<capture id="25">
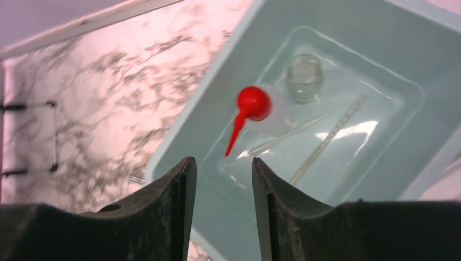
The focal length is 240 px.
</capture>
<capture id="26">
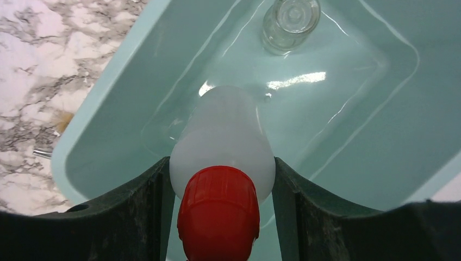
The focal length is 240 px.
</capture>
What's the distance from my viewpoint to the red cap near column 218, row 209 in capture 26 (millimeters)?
~85mm
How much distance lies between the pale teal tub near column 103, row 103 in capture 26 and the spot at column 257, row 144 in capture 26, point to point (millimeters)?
~106mm
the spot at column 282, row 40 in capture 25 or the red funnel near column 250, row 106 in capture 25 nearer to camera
The red funnel near column 250, row 106 in capture 25
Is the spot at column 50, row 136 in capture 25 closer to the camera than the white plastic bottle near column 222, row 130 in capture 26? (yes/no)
No
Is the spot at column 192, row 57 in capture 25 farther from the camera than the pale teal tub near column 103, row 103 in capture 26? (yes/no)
Yes
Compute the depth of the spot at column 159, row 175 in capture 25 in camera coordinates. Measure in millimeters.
~268mm
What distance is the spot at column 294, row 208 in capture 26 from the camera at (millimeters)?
~91mm
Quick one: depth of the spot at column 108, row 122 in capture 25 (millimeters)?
~472mm
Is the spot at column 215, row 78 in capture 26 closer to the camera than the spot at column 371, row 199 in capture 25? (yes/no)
No
